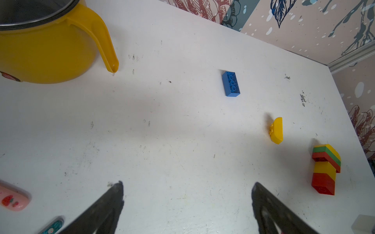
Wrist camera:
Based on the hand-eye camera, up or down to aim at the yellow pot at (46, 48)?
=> Up
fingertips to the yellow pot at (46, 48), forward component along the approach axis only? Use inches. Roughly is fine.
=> Around 5in
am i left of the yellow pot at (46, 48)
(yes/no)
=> No
